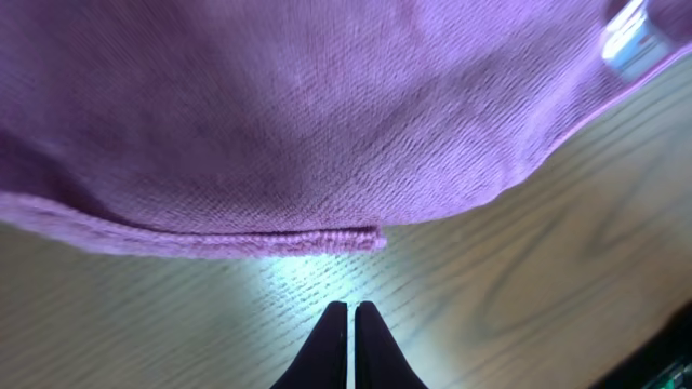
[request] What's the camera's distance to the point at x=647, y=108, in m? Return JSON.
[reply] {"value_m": 0.199}
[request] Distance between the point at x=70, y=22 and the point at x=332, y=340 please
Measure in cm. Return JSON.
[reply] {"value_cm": 11.5}
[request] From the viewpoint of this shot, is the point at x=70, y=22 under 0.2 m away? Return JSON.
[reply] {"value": true}
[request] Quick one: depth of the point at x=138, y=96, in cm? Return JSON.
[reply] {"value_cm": 11.3}
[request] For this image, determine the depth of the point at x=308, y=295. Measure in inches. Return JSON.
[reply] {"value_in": 6.4}
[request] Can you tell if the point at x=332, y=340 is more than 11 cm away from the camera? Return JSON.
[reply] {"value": false}
